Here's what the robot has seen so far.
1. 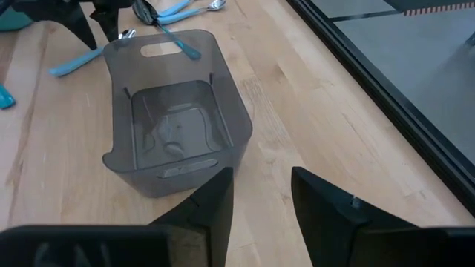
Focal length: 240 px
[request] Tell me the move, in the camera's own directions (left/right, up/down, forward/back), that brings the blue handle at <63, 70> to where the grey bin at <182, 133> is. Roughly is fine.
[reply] right: 19 centimetres, down: 10 centimetres, back: 4 centimetres
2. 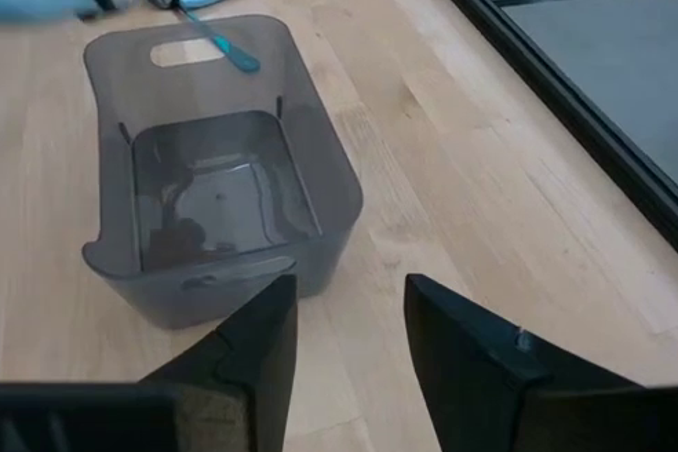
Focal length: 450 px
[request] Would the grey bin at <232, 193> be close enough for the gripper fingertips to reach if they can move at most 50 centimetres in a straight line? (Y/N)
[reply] Y
